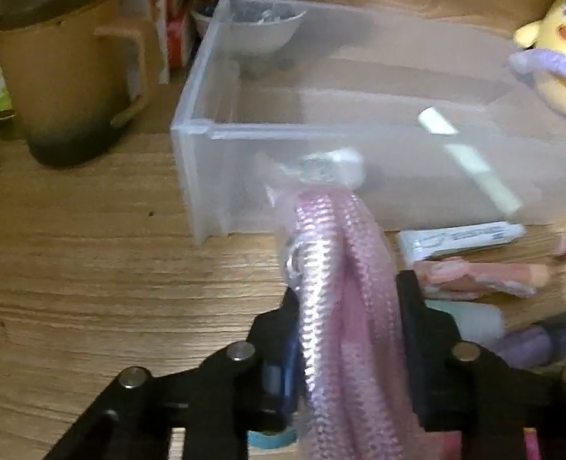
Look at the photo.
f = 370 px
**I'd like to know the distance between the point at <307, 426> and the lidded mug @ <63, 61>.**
I get 20.3 cm.

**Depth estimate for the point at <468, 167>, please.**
Approximately 16.1 cm.

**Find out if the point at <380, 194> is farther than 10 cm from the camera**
Yes.

